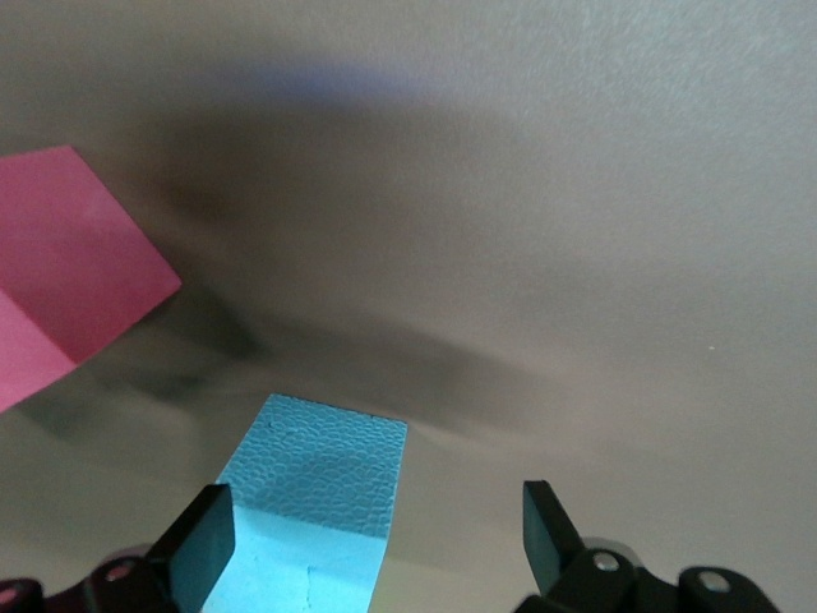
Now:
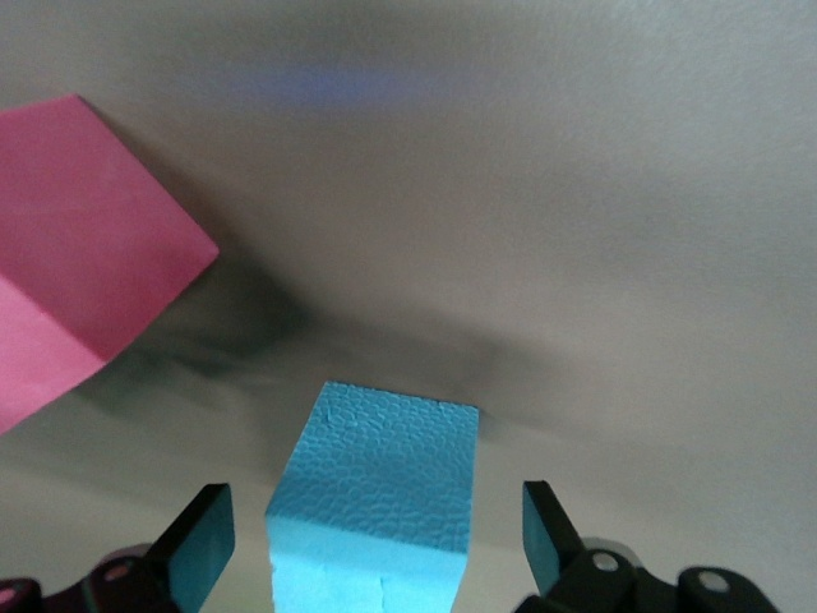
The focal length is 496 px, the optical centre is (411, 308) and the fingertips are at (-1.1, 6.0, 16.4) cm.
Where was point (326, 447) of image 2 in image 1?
[267, 447]
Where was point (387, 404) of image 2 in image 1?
[325, 415]
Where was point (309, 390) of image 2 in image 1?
[255, 404]
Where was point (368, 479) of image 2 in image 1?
[303, 475]
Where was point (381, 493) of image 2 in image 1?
[314, 487]
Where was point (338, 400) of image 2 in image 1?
[282, 409]
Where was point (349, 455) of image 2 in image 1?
[287, 455]
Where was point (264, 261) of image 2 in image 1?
[222, 292]
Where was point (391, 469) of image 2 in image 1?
[325, 468]
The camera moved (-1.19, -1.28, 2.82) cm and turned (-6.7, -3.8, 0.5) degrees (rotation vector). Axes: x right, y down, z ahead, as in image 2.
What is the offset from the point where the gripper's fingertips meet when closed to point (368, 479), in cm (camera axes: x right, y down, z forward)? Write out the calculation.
Same point in image 1: (303, 475)
Lens distortion: small
Corrected for the turn = (303, 475) rotated by (6.7, 3.8, -0.5) degrees = (341, 412)
Disparity in y = 412 - 479 = -67 px
Pixels from centre = 412 - 308 = 104 px
Depth = (focal length * move down - pixels from centre * move ahead) / disparity = (496 * (-1.28) - 104 * 2.82) / (-67) = (-634.88 - 293.28) / (-67) = -928.16 / (-67) = 13.9 cm
Right of the camera = (x - centre x) * depth / focal length = (368 - 411) * 13.9 / 496 = -1.2 cm
Down from the camera = (y - centre y) * depth / focal length = (479 - 308) * 13.9 / 496 = 4.8 cm
Offset = (right, down, depth) - fingertips = (-1.2, 4.8, 13.9) - (-1.1, 6.0, 16.4) = (-0.1, -1.2, -2.5) cm
Between the fingers? maybe
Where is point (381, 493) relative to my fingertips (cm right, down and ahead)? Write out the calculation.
Same point in image 1: (314, 487)
Lens distortion: small
Corrected for the turn = (314, 487) rotated by (6.7, 3.8, -0.5) degrees = (352, 423)
Disparity in y = 423 - 493 = -70 px
Pixels from centre = 423 - 308 = 115 px
Depth = (focal length * move down - pixels from centre * move ahead) / disparity = (496 * (-1.28) - 115 * 2.82) / (-70) = (-634.88 - 324.3) / (-70) = -959.18 / (-70) = 13.7 cm
Right of the camera = (x - centre x) * depth / focal length = (381 - 411) * 13.7 / 496 = -0.8 cm
Down from the camera = (y - centre y) * depth / focal length = (493 - 308) * 13.7 / 496 = 5.1 cm
Offset = (right, down, depth) - fingertips = (-0.8, 5.1, 13.7) - (-1.1, 6.0, 16.4) = (0.3, -0.9, -2.7) cm
Between the fingers? maybe
